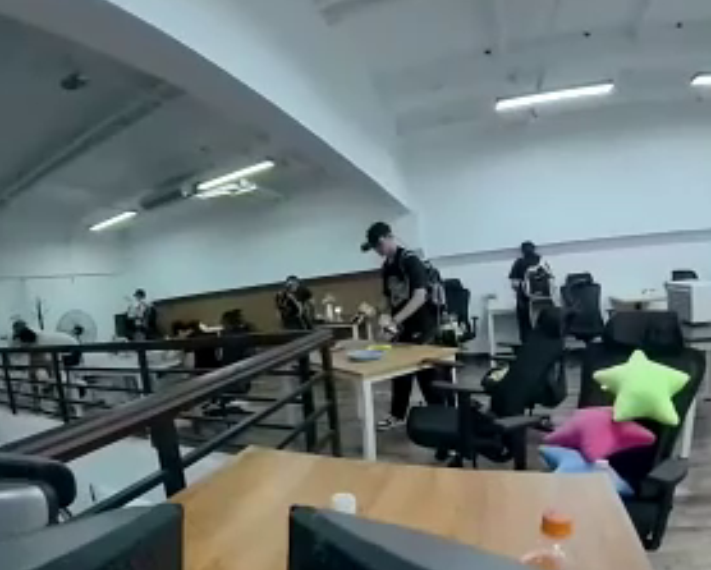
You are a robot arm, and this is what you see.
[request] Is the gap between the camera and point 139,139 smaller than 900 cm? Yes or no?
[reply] yes
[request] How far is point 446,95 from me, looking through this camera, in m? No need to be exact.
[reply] The camera sees point 446,95 at a depth of 4.72 m.
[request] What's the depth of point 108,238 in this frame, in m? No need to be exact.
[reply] Point 108,238 has a depth from the camera of 5.31 m.
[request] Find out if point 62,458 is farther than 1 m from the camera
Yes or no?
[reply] no
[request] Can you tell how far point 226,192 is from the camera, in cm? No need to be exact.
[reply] The camera sees point 226,192 at a depth of 552 cm.
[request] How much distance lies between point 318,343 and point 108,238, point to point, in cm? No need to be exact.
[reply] distance from point 318,343 to point 108,238 is roughly 503 cm
